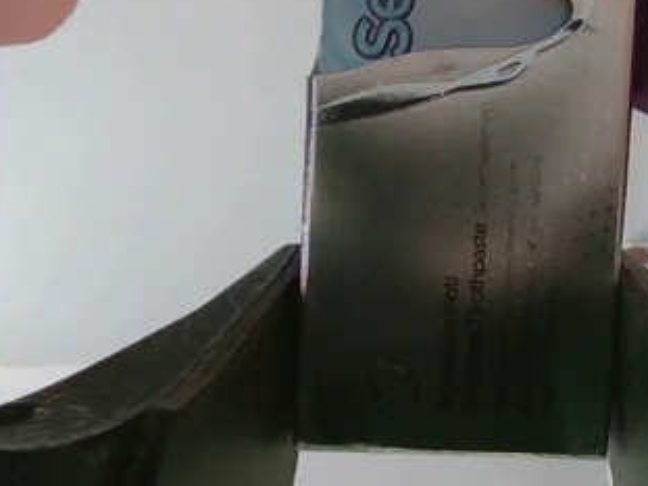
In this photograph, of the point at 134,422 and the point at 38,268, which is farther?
the point at 38,268

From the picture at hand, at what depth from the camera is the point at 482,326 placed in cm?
11.7

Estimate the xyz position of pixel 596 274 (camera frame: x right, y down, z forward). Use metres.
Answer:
(0.039, 0.005, 0.114)

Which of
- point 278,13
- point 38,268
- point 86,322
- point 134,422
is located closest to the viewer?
point 134,422

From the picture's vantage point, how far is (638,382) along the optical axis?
108 millimetres

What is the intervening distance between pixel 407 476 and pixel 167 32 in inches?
21.51

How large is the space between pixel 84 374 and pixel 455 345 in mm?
50

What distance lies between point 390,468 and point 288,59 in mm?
499

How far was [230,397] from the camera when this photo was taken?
0.10m

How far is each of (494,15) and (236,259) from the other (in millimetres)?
733

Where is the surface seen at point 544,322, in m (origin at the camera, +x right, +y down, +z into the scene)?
(0.032, 0.011, 0.116)

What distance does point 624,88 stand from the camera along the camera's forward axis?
0.360 feet

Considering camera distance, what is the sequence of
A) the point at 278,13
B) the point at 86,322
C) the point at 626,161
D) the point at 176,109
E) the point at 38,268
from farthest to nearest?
the point at 86,322
the point at 38,268
the point at 176,109
the point at 278,13
the point at 626,161

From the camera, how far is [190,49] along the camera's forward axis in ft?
2.00

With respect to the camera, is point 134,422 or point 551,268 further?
point 551,268

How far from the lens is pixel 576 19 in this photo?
10.9 centimetres

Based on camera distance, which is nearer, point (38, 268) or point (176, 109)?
point (176, 109)

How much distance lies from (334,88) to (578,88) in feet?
0.11

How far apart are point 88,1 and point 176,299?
0.39 meters

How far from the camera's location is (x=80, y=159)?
2.395ft

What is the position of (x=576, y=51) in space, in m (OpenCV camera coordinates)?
(0.035, -0.027, 0.109)

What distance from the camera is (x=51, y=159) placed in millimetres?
734

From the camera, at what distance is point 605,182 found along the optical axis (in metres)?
0.11
